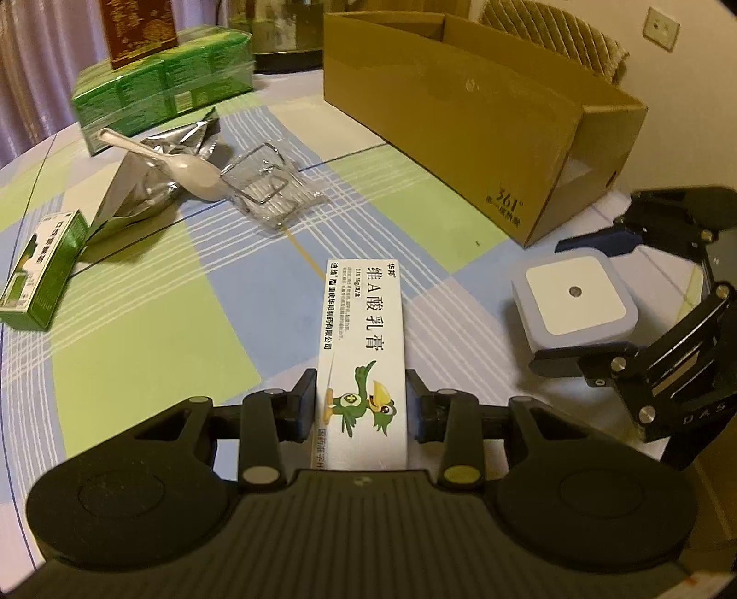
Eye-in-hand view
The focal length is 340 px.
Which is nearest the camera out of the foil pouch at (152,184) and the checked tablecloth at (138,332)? checked tablecloth
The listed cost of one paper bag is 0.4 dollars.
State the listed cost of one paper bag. 0.4 dollars
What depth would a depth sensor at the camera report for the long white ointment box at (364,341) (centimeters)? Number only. 15.0
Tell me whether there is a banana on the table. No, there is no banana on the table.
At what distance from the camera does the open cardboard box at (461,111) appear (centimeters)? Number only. 23.8
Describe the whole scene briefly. A black gripper holds a narrow white box with Chinese text and a cartoon bird over a table with a checked cover. Behind it are an open brown box, a silver pouch, a pale spoon and some green packages. On the right, another black gripper is next to a pale, rounded square object.
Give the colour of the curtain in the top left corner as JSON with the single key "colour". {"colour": "purple"}
